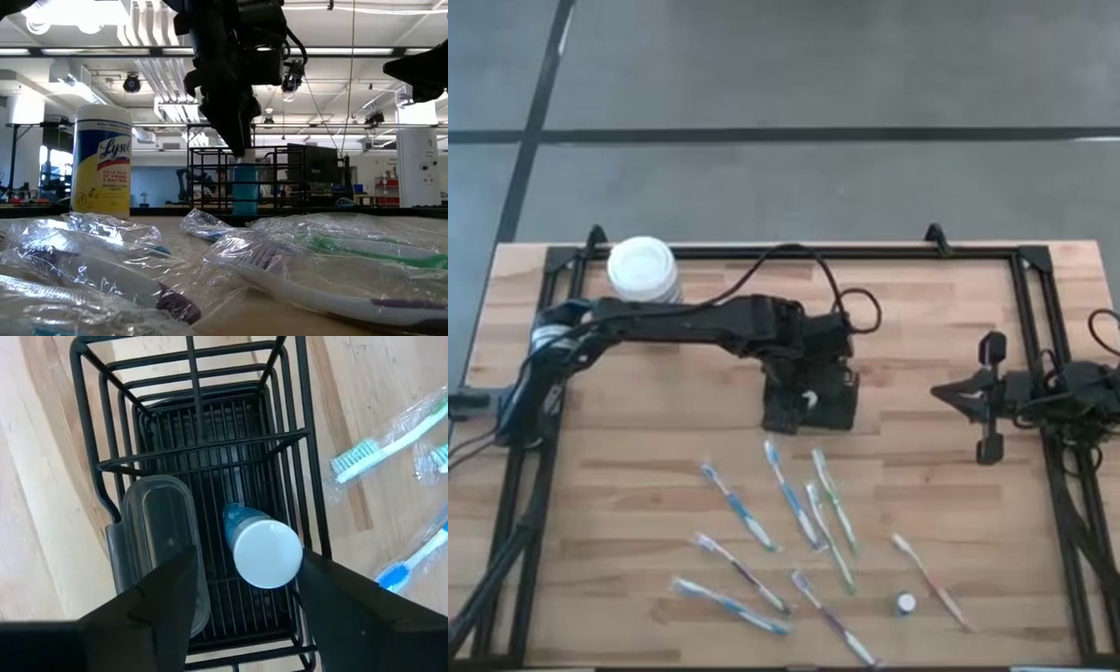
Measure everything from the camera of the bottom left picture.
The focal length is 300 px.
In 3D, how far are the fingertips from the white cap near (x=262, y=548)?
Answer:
Roughly 1.4 centimetres.
